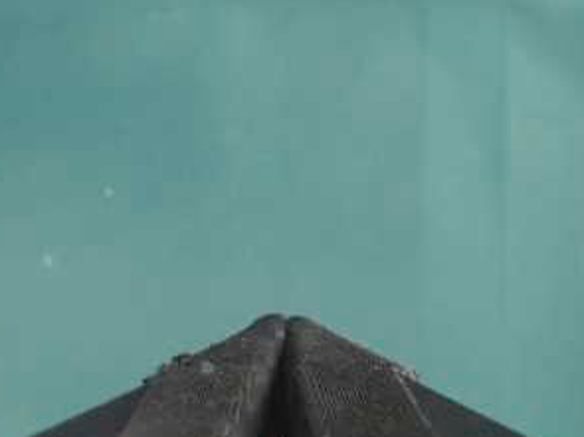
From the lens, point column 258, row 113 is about 44.3 cm away.
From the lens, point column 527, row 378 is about 45.5 cm away.
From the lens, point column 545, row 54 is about 44.4 cm away.
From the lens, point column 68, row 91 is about 44.0 cm away.
